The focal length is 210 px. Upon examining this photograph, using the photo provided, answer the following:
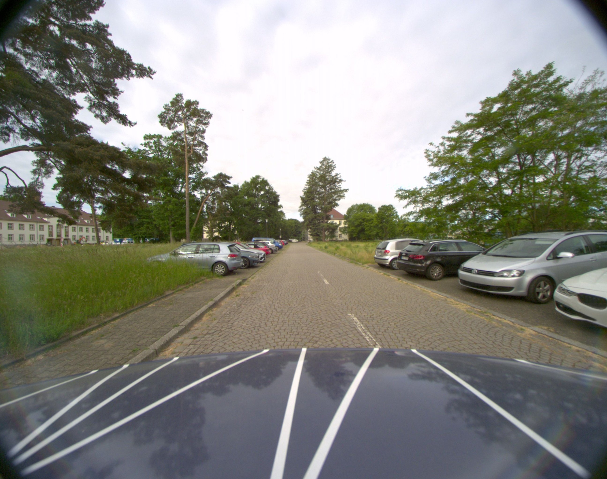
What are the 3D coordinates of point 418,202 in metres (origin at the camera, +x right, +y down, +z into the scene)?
(7.41, -2.54, 13.91)

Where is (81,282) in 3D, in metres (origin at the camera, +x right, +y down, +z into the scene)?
(-4.36, 0.79, 4.16)

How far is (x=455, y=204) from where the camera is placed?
13.4m

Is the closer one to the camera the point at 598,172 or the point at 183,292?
the point at 183,292

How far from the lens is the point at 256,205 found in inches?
3096

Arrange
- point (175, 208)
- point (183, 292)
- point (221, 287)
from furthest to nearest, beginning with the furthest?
1. point (175, 208)
2. point (221, 287)
3. point (183, 292)

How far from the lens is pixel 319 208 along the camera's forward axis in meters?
79.0

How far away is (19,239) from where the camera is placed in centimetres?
7382

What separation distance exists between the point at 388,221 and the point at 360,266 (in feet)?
183

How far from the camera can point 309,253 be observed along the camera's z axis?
23.8m

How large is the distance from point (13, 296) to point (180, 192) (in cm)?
5917

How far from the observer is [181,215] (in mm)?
54603

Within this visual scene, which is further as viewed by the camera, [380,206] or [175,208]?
[380,206]

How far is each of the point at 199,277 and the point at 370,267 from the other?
8611 mm

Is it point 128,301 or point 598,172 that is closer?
point 128,301

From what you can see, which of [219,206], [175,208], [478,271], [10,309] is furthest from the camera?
[219,206]

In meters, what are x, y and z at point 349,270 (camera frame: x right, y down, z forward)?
(2.35, 1.47, 11.10)

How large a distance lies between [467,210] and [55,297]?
17.3 metres

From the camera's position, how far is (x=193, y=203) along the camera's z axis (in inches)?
2187

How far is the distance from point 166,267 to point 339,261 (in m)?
11.2

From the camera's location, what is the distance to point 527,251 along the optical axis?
6392 millimetres

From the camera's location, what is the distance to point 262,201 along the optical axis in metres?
78.4

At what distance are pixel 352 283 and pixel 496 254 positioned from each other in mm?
4349
